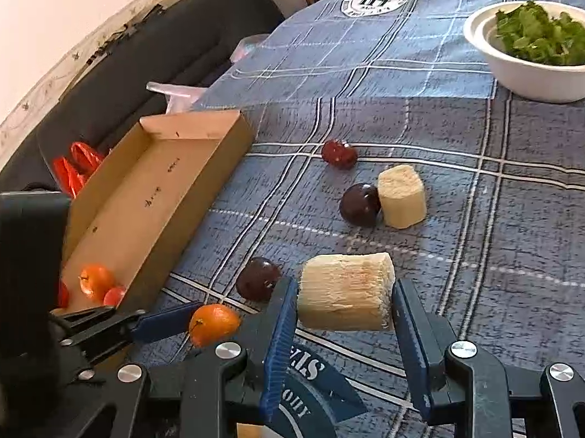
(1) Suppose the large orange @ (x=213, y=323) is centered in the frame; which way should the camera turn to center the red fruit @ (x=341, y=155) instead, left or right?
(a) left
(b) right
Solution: b
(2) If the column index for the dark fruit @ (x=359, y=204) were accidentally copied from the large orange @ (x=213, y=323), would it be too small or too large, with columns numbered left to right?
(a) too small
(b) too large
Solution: a
